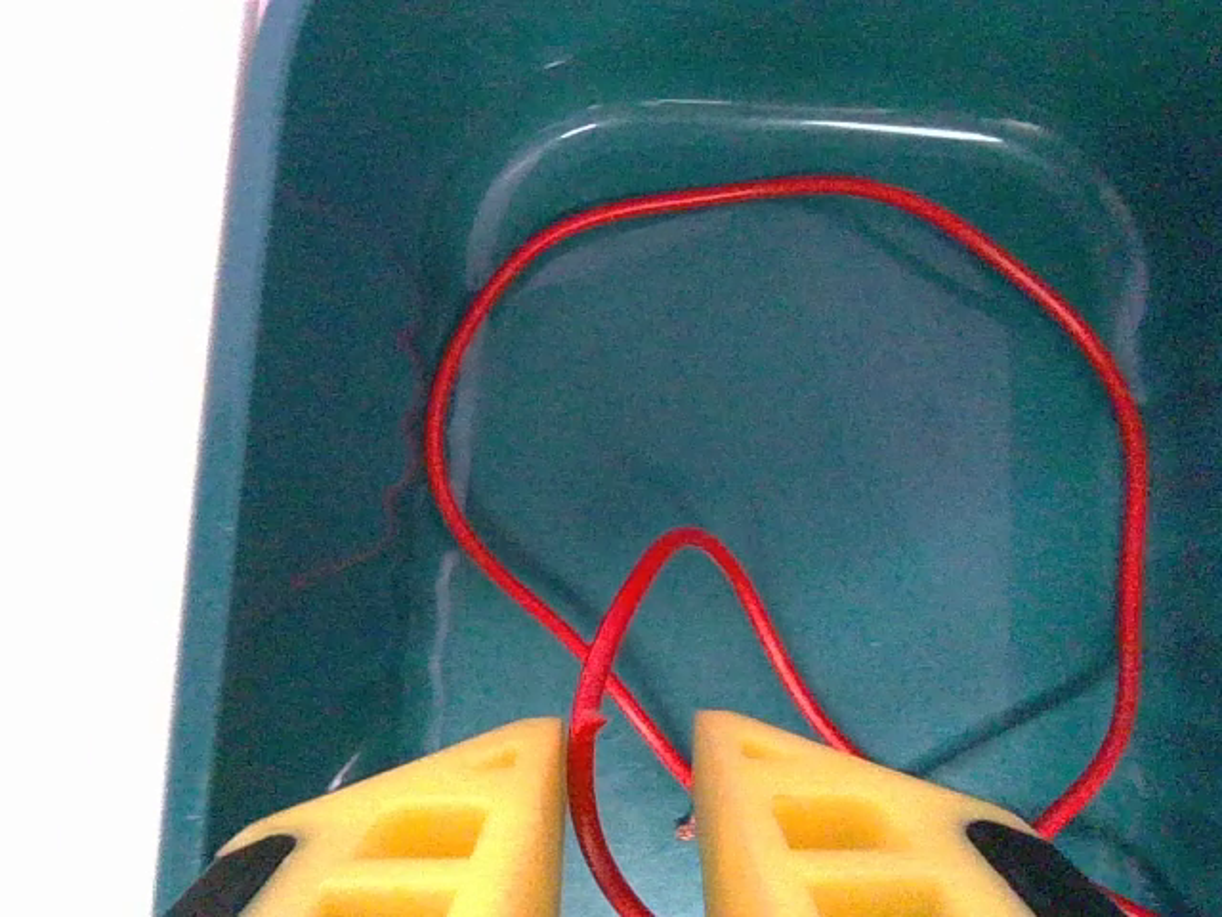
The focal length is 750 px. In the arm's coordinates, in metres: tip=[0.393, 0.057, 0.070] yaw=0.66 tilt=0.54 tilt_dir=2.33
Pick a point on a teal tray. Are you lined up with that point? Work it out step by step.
Teal tray: at (306, 287)
Spot straight below the gripper: (644, 673)
Error right in the picture ≈ -0.043 m
Error up in the picture ≈ 0.062 m
Picture right, in the arm's axes = (cos(yaw), sin(yaw)) = (cos(0.66), sin(0.66)) = (0.790, 0.613)
Picture up, in the arm's axes = (-sin(yaw), cos(yaw)) = (-0.613, 0.790)
Move = error right × picture right + error up × picture up = -0.043 × (0.790, 0.613) + 0.062 × (-0.613, 0.790) = (-0.072, 0.023) m
Goal = tip + move = (0.393, 0.057) + (-0.072, 0.023) = (0.321, 0.080) m
Distance to move = √((-0.072)² + 0.023²) = 0.076 m
Lined up (within 0.02 m)? 0.076 ≥ 0.02, so no
